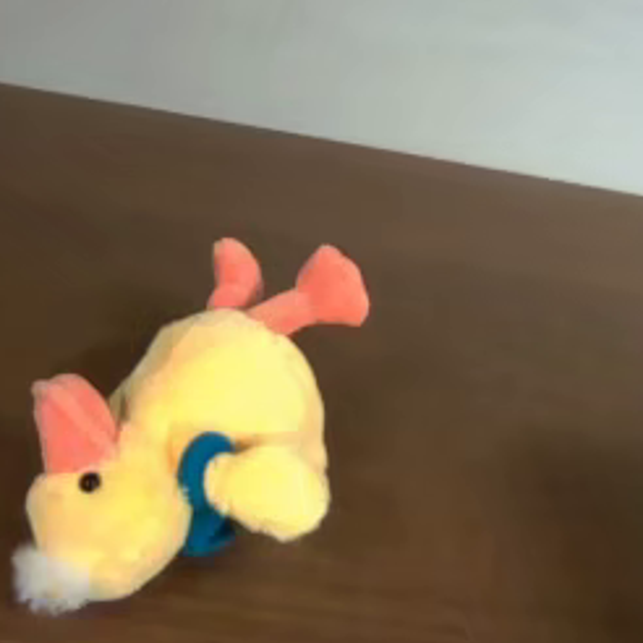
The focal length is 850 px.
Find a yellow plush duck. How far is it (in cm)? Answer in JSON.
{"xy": [184, 458], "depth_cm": 26.9}
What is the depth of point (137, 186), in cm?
51.5
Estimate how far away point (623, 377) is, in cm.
41.9
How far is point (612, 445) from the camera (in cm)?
37.5
